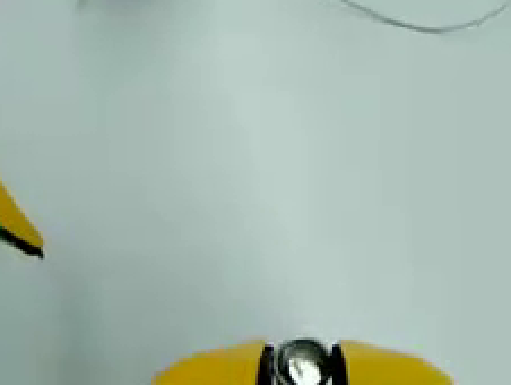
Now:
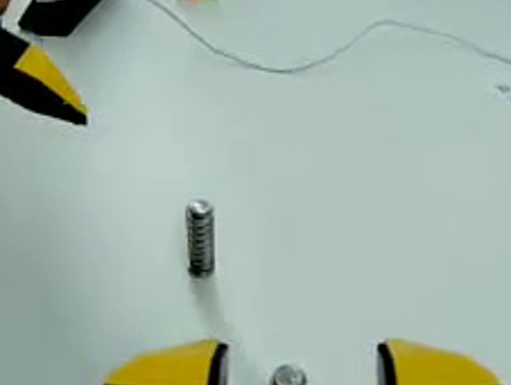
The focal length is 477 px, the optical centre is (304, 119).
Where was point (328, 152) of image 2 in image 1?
[498, 182]
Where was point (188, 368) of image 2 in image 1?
on the gripper
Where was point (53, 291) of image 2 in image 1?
out of view
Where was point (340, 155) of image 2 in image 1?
out of view
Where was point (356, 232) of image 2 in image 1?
out of view
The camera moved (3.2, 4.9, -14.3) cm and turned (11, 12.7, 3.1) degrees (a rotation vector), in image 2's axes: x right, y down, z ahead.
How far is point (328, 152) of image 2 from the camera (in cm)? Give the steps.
Same point in image 1: (498, 182)
Lens distortion: too large to triangulate
Depth ≈ 38.7 cm
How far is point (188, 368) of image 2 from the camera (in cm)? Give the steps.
Same point in image 1: it moves with the camera, so can't triangulate
Depth ≈ 9.2 cm
